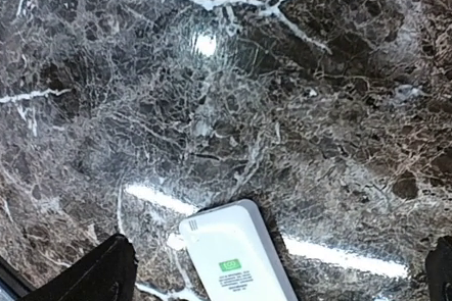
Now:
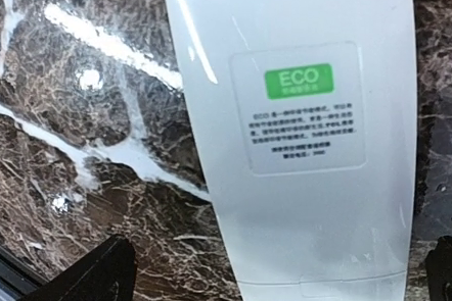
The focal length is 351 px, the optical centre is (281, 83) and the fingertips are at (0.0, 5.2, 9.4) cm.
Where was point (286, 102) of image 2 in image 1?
[228, 272]
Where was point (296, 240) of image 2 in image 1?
out of view
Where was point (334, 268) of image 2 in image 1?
out of view
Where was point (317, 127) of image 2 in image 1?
[240, 279]
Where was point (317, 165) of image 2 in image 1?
[245, 293]
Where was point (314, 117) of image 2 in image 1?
[238, 276]
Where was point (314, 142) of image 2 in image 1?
[241, 284]
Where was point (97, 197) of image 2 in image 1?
out of view
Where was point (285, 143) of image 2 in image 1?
[232, 285]
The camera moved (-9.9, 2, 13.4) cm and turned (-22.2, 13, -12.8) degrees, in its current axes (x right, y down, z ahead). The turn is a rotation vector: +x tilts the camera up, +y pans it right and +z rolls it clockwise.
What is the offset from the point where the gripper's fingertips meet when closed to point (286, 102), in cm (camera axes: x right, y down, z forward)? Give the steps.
In image 1: (228, 272)
Lens distortion: too large to triangulate
Estimated depth ≈ 7.8 cm
Right of the camera = (x − centre x) × depth / focal length = (286 − 281) × 7.8 / 351 = 0.1 cm
Down from the camera = (y − centre y) × depth / focal length = (102 − 83) × 7.8 / 351 = 0.4 cm
From the fingertips = (right, down, depth) − fingertips = (0.1, 0.4, 7.8) − (0.0, 5.2, 9.4) = (0.1, -4.8, -1.6) cm
Between the fingers? no
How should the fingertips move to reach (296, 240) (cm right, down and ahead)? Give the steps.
In image 1: out of view, so can't triangulate
Estimated depth ≈ 9.0 cm
Right of the camera ≈ 0.4 cm
Down from the camera ≈ 4.3 cm
From the fingertips = (right, down, depth) − fingertips = (0.4, 4.3, 9.0) − (0.0, 5.2, 9.4) = (0.4, -0.9, -0.4) cm
Between the fingers? yes
